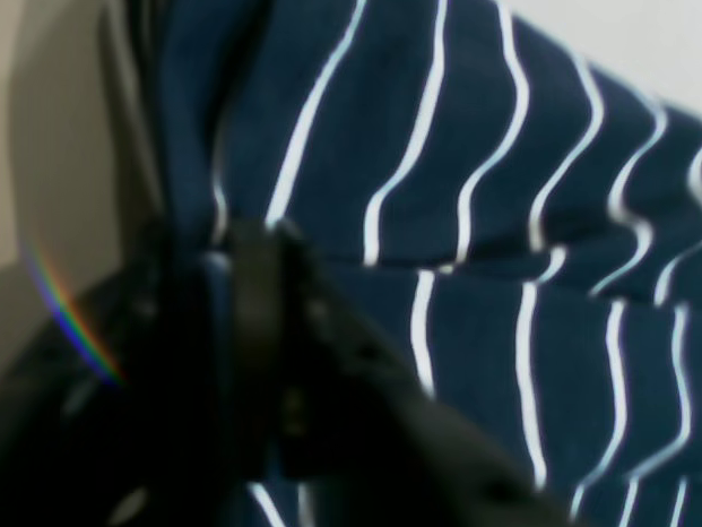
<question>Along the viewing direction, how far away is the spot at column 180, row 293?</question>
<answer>3.7 inches</answer>
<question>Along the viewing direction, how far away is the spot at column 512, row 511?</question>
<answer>2.5 inches</answer>
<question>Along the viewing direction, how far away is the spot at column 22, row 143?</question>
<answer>4.0 inches</answer>
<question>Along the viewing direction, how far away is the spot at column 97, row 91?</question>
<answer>4.2 inches</answer>
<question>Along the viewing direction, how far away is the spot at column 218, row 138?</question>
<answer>4.3 inches</answer>
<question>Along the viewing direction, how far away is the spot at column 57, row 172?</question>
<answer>4.1 inches</answer>
